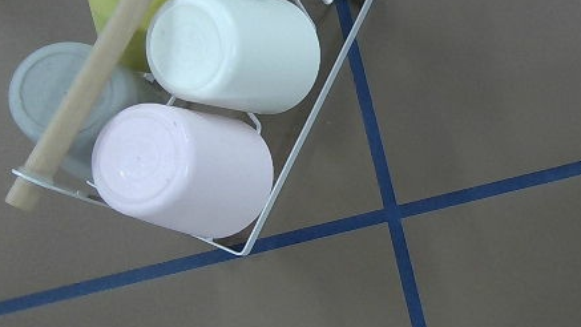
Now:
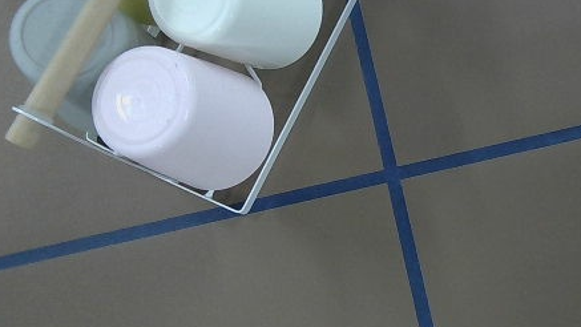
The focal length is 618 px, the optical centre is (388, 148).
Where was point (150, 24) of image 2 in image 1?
[149, 73]
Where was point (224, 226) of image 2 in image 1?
[225, 268]
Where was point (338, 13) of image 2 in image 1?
[336, 52]
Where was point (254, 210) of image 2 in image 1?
[255, 251]
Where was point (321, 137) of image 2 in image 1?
[320, 176]
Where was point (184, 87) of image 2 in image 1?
[182, 145]
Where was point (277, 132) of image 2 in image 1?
[276, 174]
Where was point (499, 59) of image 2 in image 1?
[497, 95]
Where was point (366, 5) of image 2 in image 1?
[363, 43]
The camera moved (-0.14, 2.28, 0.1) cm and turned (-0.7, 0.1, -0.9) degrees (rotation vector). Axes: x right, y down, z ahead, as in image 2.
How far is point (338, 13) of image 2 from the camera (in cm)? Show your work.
In image 1: (336, 52)
Lens distortion: small
With the camera's turn undone = (336, 52) rotated by (0.7, -0.1, 0.9) degrees = (336, 43)
Disparity in y = 43 − 13 = 30 px
Pixels from centre = 43 − 148 = -105 px
Depth = (focal length × move down − pixels from centre × move ahead) ÷ disparity = (618 × 2.28 − (-105) × 0.1) ÷ 30 = (1409.04 − (-10.5)) ÷ 30 = 1419.54 ÷ 30 = 47.3 cm
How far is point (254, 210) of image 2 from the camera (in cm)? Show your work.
In image 1: (255, 251)
Lens distortion: small
With the camera's turn undone = (255, 251) rotated by (0.7, -0.1, 0.9) degrees = (253, 241)
Disparity in y = 241 − 210 = 31 px
Pixels from centre = 241 − 148 = 93 px
Depth = (focal length × move down − pixels from centre × move ahead) ÷ disparity = (618 × 2.28 − 93 × 0.1) ÷ 31 = (1409.04 − 9.3) ÷ 31 = 1399.74 ÷ 31 = 45.2 cm
